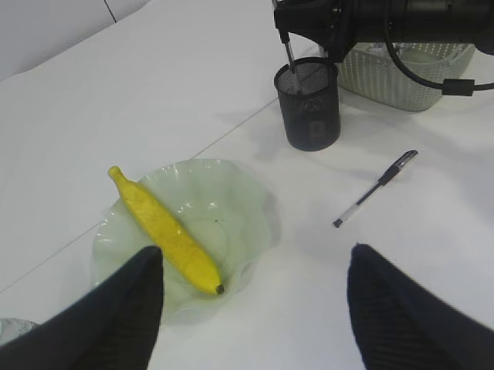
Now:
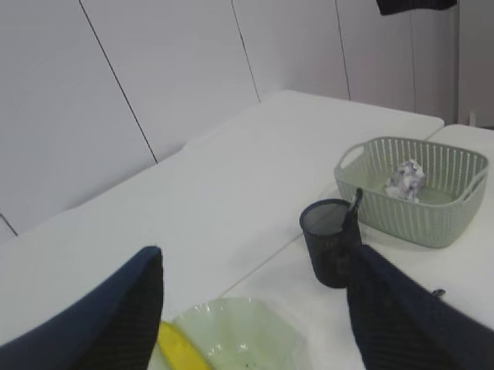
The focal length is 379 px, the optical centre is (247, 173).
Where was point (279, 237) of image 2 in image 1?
[251, 102]
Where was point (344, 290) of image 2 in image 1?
[316, 153]
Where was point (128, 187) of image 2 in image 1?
[85, 48]
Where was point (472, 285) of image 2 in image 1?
[443, 147]
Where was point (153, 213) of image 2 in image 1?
[115, 76]
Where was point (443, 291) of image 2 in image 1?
[415, 152]
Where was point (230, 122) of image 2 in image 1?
out of view
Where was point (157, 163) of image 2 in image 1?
[115, 21]
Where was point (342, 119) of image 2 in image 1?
out of view
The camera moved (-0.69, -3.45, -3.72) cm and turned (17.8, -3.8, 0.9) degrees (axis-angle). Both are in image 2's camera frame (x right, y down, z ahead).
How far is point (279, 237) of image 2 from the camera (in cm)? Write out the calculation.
In image 1: (251, 102)
Lens distortion: small
With the camera's turn undone = (251, 102) rotated by (-17.8, 3.8, -0.9) degrees = (276, 221)
Parallax in y = 221 − 237 = -16 px
Pixels from centre = 221 − 173 = 48 px
Depth = (focal length × move down − pixels from centre × move ahead) / parallax = (379 × (-3.45) − 48 × (-3.72)) / (-16) = (-1307.55 − (-178.56)) / (-16) = -1128.99 / (-16) = 70.6 cm
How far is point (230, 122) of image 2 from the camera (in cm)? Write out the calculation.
In image 1: out of view, so can't triangulate
Depth by eye ≈ 122.1 cm
